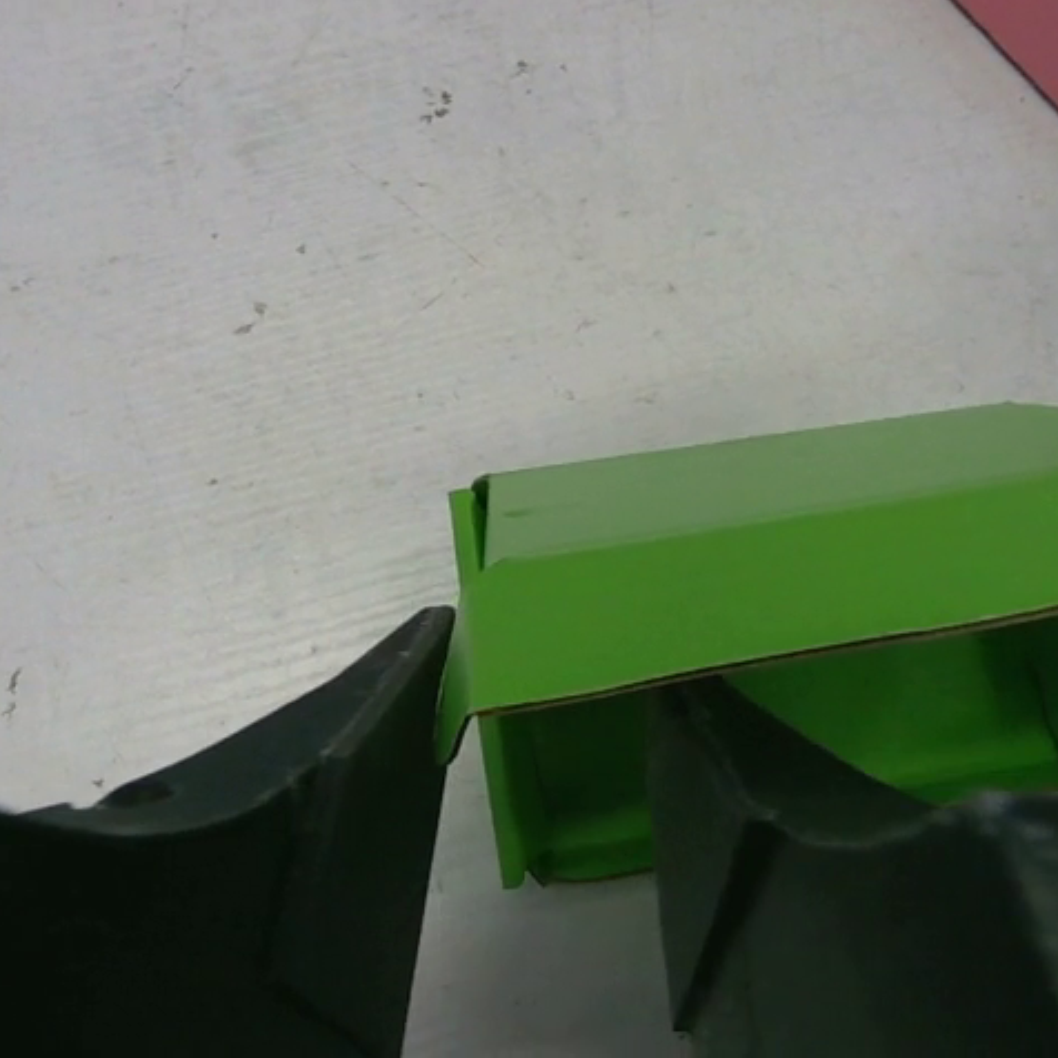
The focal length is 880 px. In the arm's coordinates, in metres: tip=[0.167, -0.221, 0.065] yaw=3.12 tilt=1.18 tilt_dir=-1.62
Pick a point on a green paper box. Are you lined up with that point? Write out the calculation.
Green paper box: pixel (899, 585)
Spot straight below the gripper: (546, 635)
Error right in the picture ≈ 0.038 m
Error up in the picture ≈ -0.004 m
Picture right, in the arm's axes = (cos(yaw), sin(yaw)) = (cos(3.12), sin(3.12)) = (-1.000, 0.022)
Picture up, in the arm's axes = (-sin(yaw), cos(yaw)) = (-0.022, -1.000)
Move = error right · picture right + error up · picture up = 0.038 · (-1.000, 0.022) + (-0.004) · (-0.022, -1.000) = (-0.038, 0.005) m
Goal = tip + move = (0.167, -0.221) + (-0.038, 0.005) = (0.129, -0.216) m
Distance to move = √((-0.038)² + 0.005²) = 0.038 m
Lined up (within 0.02 m)? 0.038 ≥ 0.02, so no
